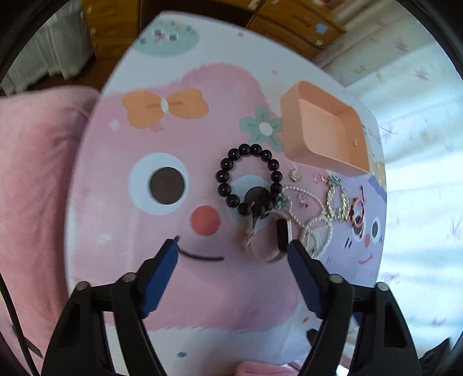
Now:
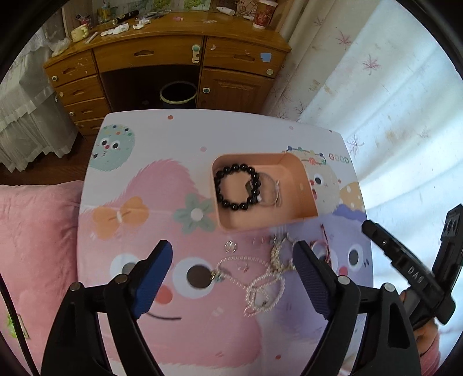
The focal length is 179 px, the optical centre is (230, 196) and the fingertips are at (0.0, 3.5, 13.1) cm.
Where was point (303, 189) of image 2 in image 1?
[358, 145]
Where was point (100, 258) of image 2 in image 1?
[119, 156]
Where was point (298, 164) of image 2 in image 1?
[357, 121]
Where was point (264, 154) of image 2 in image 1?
[335, 99]
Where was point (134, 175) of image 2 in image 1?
[194, 67]
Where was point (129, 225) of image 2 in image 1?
[178, 118]
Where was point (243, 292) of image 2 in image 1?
[300, 232]
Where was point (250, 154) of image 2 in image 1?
[326, 93]
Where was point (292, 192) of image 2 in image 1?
[345, 145]
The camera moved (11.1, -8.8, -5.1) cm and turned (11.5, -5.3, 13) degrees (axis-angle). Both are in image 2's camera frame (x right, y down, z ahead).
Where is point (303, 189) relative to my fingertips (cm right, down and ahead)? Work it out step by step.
In image 1: (358, 145)
Lens distortion: too large to triangulate
Depth by eye ≈ 31.9 cm
Right of the camera ≈ 13.9 cm
Down from the camera ≈ -1.4 cm
Offset = (right, down, depth) - fingertips = (13.9, -1.4, 31.9) - (0.0, 3.5, 13.1) = (13.9, -4.9, 18.8) cm
Between the fingers? no
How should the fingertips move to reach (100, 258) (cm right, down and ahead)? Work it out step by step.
In image 1: (119, 156)
Lens distortion: too large to triangulate
Depth by eye ≈ 23.3 cm
Right of the camera ≈ -22.4 cm
Down from the camera ≈ 10.7 cm
Offset = (right, down, depth) - fingertips = (-22.4, 10.7, 23.3) - (0.0, 3.5, 13.1) = (-22.4, 7.2, 10.2) cm
Between the fingers? no
